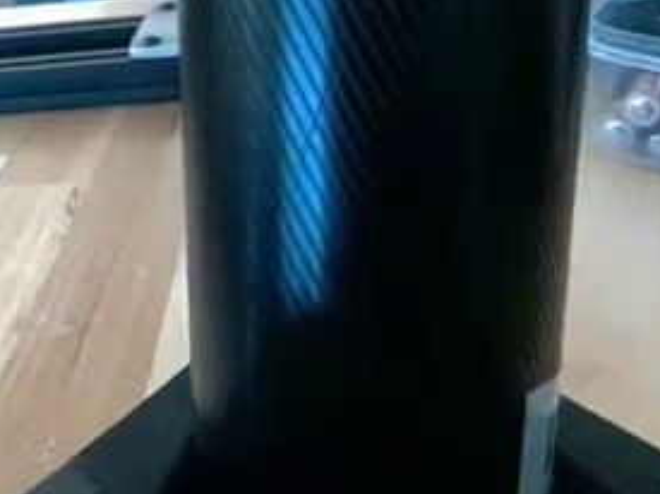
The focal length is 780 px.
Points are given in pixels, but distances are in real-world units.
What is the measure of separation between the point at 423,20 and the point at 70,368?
7.33 inches

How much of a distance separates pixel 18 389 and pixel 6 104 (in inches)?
8.16

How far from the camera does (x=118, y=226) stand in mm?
281

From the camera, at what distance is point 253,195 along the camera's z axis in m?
0.064

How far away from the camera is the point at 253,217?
0.212 feet

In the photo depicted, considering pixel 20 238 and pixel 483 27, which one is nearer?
pixel 483 27

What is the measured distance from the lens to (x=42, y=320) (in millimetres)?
237

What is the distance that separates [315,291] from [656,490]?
35mm

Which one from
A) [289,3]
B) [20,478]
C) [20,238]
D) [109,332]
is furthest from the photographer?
[20,238]

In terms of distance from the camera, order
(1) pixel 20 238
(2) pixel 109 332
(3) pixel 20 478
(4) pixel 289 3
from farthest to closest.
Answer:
(1) pixel 20 238 → (2) pixel 109 332 → (3) pixel 20 478 → (4) pixel 289 3

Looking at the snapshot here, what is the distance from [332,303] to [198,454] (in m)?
0.026

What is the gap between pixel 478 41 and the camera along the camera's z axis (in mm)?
61

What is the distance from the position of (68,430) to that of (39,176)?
6.01 inches

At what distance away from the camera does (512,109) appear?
6.3 centimetres

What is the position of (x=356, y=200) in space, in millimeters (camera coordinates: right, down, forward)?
(2, -4, 62)

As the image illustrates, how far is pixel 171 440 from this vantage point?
7.7cm

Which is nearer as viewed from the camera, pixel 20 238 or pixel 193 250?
pixel 193 250

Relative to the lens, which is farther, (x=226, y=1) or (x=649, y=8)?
(x=649, y=8)

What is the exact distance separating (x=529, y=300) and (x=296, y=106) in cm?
2.6

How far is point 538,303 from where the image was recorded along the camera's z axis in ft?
0.228

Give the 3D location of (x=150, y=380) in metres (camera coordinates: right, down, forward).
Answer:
(-0.050, 0.037, 0.213)

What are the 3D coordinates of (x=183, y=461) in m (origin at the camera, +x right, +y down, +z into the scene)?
(-0.014, 0.021, 0.075)

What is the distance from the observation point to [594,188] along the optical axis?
0.283 meters
